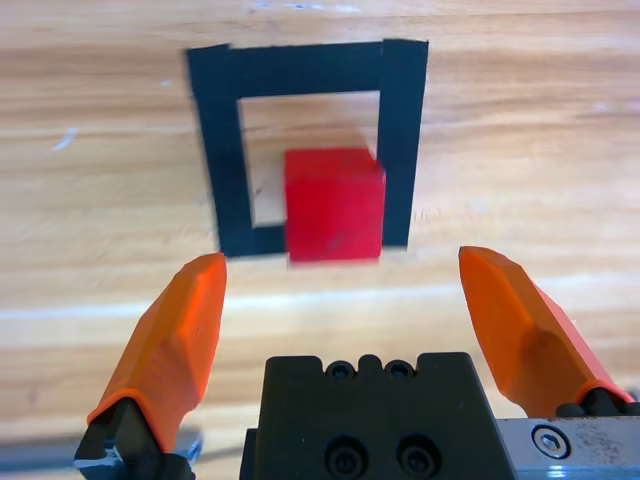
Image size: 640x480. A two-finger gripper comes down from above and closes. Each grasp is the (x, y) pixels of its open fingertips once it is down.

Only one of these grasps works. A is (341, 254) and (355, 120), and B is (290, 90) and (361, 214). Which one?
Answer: A

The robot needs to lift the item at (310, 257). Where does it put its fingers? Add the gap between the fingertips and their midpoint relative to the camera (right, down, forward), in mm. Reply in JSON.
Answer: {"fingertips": [[261, 197], [391, 192]], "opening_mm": 62, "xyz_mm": [4, -23, 187]}

